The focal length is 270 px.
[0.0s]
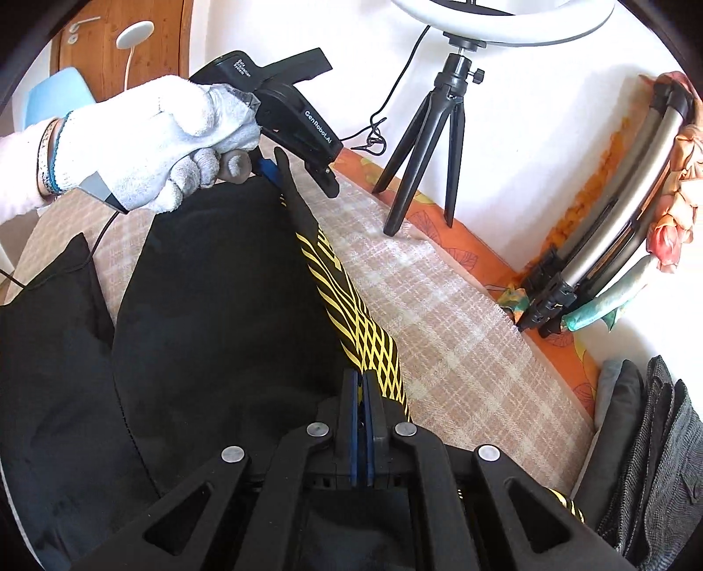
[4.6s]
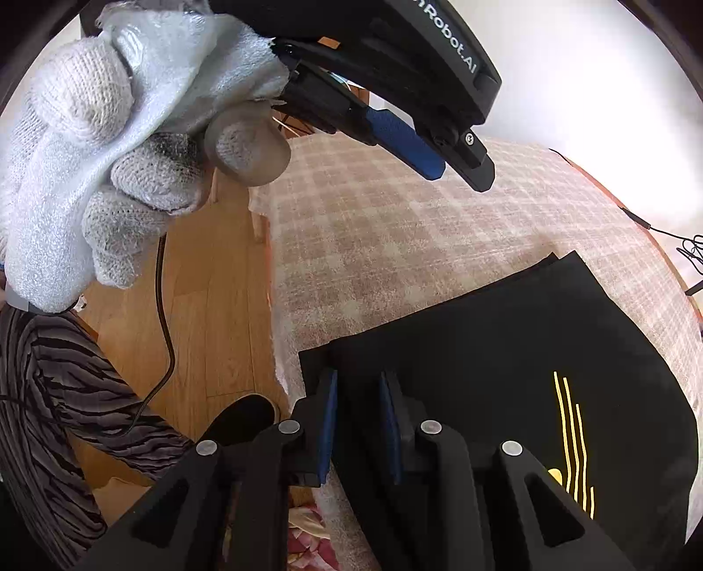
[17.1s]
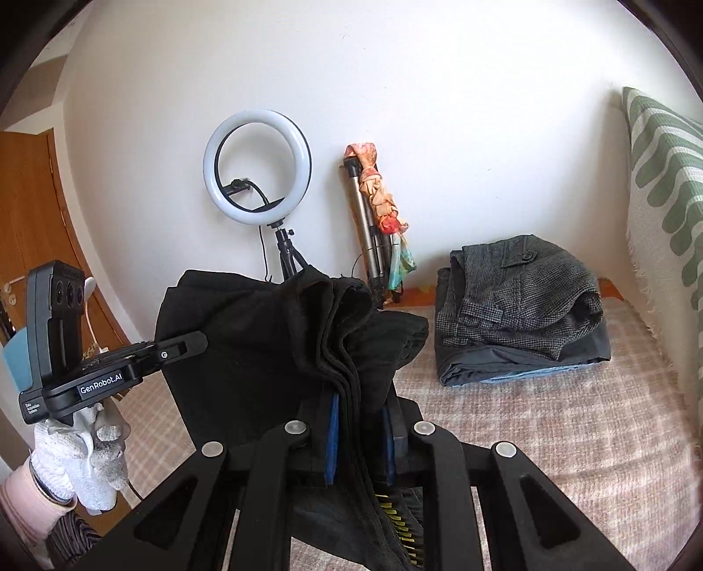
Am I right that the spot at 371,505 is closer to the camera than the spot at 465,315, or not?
Yes
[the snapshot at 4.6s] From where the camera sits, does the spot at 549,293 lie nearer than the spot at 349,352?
No
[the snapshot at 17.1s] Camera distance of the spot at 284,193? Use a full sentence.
Relative to the camera, the spot at 284,193 sits at a depth of 56.3 cm.
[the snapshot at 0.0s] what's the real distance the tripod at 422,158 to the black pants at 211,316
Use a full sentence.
Between the tripod at 422,158 and the black pants at 211,316, the distance is 22.9 cm.
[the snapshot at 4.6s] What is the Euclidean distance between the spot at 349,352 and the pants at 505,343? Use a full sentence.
A straight line from the spot at 349,352 to the pants at 505,343 would be 8.6 cm long.
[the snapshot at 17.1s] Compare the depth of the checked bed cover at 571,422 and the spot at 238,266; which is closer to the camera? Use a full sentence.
Of the checked bed cover at 571,422 and the spot at 238,266, the lower depth value goes to the checked bed cover at 571,422.
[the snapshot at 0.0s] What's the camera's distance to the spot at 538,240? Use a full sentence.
The spot at 538,240 appears at a camera distance of 24.9 cm.
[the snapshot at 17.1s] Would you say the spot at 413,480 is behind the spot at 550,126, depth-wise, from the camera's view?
No
